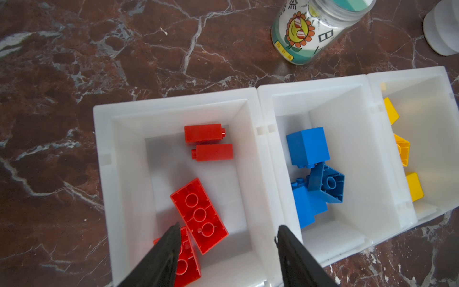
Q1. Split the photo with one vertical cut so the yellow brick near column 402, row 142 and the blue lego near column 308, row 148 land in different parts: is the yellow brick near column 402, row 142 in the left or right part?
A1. right

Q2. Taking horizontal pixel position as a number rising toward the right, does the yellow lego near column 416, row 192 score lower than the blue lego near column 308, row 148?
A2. no

